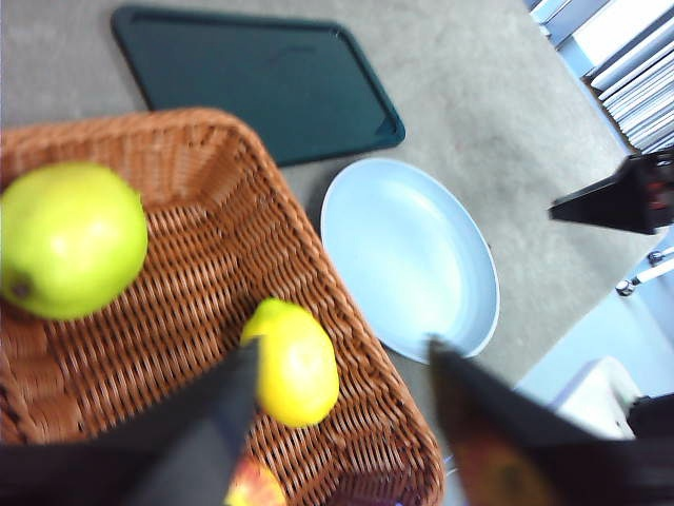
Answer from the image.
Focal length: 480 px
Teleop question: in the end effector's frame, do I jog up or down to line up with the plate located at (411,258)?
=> down
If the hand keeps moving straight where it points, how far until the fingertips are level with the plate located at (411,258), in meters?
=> approx. 0.317 meters
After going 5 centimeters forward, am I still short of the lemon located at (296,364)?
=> yes
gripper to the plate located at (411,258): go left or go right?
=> right
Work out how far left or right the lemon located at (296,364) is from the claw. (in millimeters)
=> left: 28 millimeters
